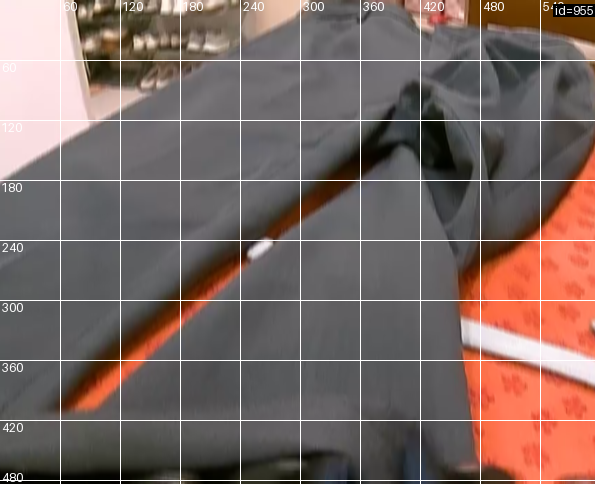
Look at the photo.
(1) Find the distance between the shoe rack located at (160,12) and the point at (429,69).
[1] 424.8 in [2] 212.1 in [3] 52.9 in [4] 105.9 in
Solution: [4] 105.9 in
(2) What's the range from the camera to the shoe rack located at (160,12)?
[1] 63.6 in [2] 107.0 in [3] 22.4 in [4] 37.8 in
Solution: [2] 107.0 in
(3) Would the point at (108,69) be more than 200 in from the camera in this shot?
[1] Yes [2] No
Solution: [2] No
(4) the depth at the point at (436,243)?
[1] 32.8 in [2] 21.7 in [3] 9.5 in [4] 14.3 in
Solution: [3] 9.5 in
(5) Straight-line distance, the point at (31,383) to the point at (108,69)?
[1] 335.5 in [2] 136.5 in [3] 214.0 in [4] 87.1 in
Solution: [2] 136.5 in
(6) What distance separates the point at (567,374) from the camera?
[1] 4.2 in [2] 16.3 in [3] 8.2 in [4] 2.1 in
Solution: [3] 8.2 in
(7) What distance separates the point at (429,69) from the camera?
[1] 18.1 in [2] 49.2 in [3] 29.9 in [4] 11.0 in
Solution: [1] 18.1 in
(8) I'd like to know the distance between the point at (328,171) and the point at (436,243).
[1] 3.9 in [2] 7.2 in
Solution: [1] 3.9 in
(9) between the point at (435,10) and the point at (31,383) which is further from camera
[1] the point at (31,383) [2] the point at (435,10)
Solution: [2] the point at (435,10)
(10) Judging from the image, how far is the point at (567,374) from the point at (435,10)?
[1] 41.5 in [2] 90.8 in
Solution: [2] 90.8 in
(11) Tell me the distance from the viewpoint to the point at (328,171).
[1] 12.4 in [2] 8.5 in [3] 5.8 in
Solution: [1] 12.4 in
